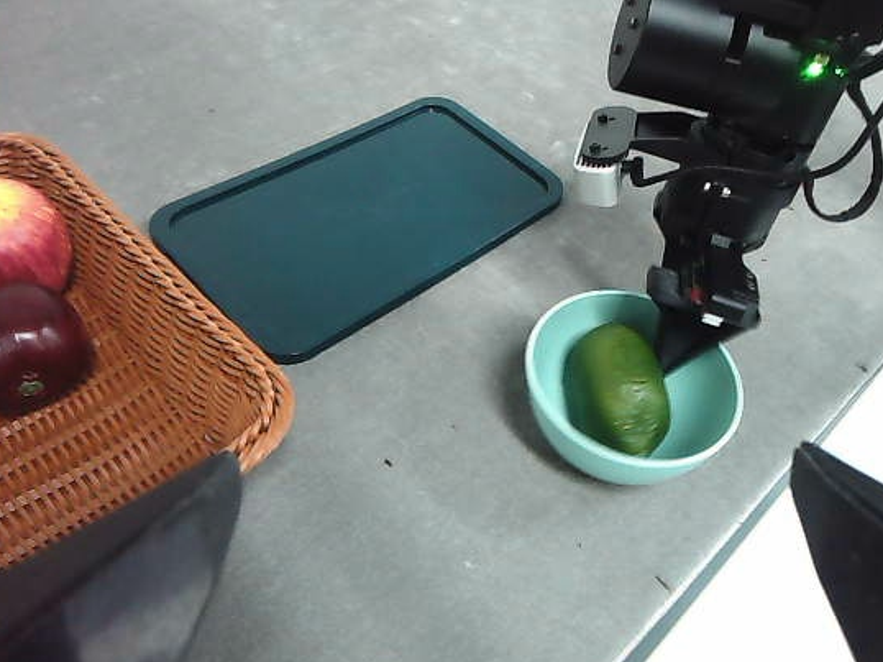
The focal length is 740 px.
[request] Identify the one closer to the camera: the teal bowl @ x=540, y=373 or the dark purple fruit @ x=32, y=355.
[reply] dark purple fruit
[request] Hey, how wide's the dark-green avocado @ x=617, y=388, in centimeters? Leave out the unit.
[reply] 4.5
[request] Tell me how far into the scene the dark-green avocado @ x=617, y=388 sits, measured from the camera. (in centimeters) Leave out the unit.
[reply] 40.8
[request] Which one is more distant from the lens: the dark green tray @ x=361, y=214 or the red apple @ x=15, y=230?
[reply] dark green tray
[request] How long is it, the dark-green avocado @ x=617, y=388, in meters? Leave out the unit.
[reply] 0.076
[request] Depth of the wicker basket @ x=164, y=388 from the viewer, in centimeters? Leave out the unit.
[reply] 41.4
